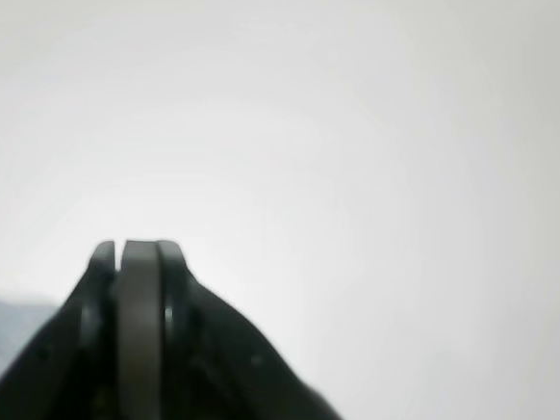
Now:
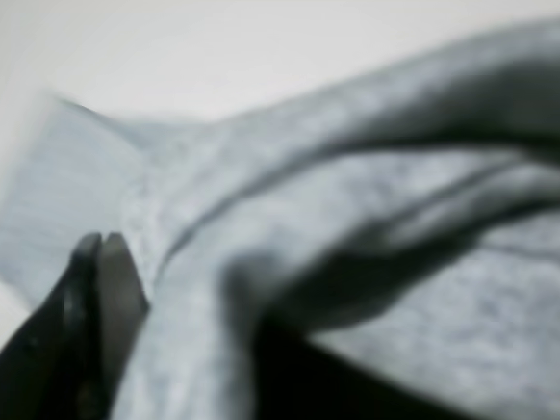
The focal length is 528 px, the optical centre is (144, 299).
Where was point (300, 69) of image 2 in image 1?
[109, 153]
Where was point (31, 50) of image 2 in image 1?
out of view
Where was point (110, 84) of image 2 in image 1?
out of view
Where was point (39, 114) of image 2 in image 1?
out of view
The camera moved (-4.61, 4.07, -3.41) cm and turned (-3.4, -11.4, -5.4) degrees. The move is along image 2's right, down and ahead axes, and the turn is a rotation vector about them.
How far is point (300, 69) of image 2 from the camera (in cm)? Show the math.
In image 1: (109, 153)
Lens distortion: small
Corrected for the turn = (109, 153) rotated by (3.4, 11.4, 5.4) degrees = (231, 119)
Disparity in x = 231 - 300 = -69 px
Pixels from centre = 231 - 144 = 87 px
Depth = (focal length * move right - pixels from centre * move ahead) / disparity = (528 * (-4.61) - 87 * (-3.41)) / (-69) = (-2434.08 - (-296.67)) / (-69) = -2137.41 / (-69) = 31.0 cm
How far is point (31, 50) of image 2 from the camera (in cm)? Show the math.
In image 1: out of view, so can't triangulate
Depth by eye: about 38.5 cm
